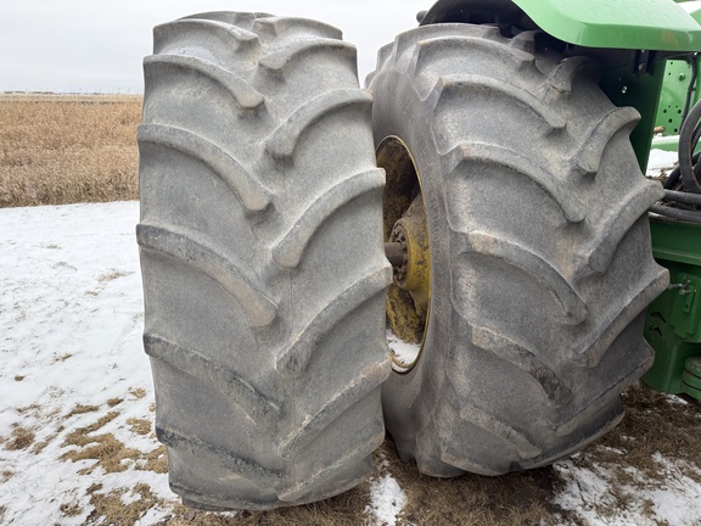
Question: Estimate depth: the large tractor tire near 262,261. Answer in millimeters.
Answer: 2772

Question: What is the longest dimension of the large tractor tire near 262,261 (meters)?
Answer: 1.950

